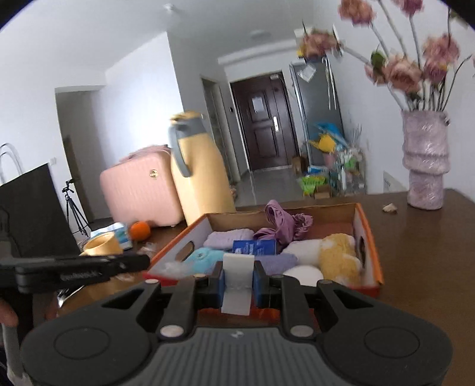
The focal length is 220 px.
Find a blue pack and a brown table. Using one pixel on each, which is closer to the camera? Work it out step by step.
Blue pack: at (255, 246), depth ~ 36.4 cm
Brown table: at (422, 267), depth ~ 25.3 cm
Compare the depths: 25.3 < 36.4
Closer to the camera: brown table
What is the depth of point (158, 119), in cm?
273.2
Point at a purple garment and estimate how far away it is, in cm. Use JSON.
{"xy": [282, 221], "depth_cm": 35.6}
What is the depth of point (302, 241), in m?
0.33
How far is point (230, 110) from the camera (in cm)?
422.0
